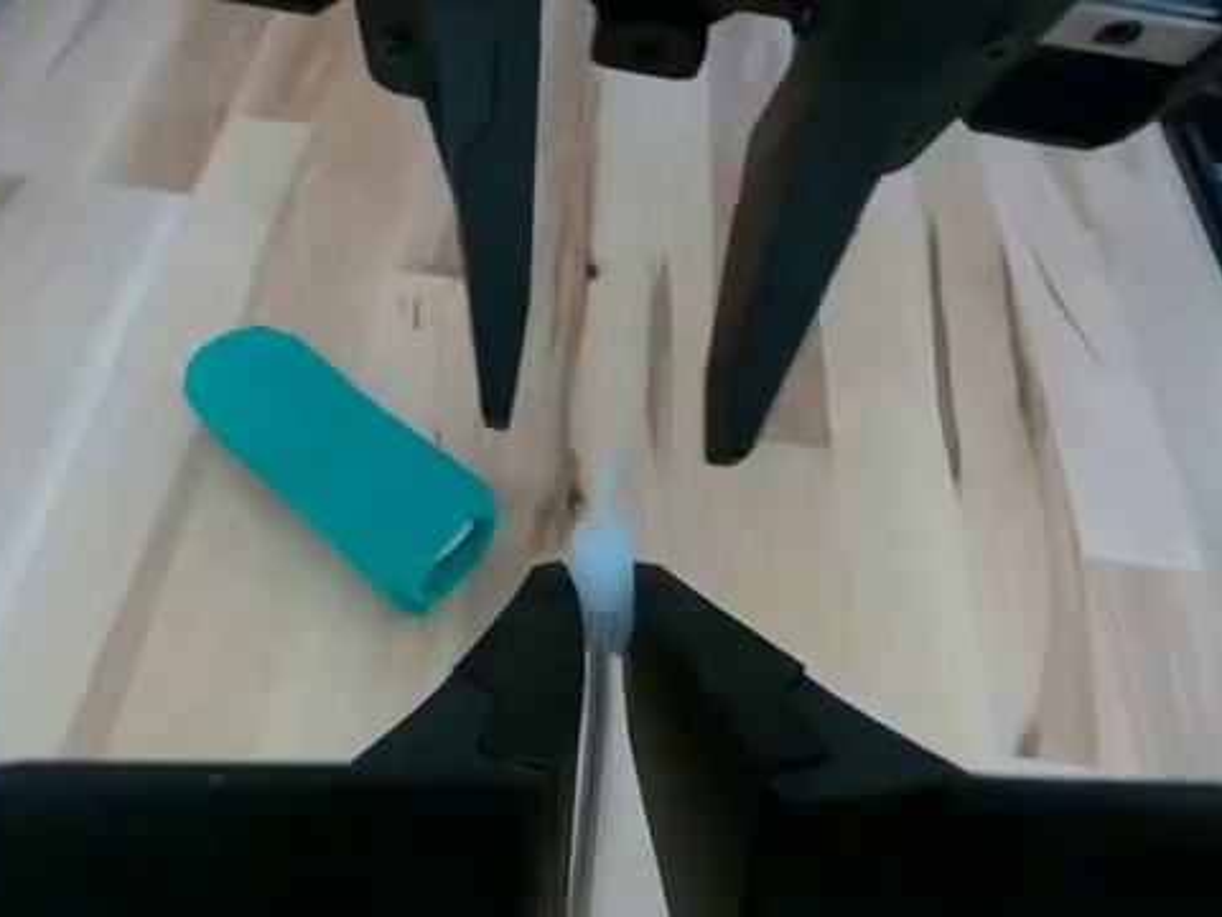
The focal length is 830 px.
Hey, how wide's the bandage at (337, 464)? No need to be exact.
4 cm

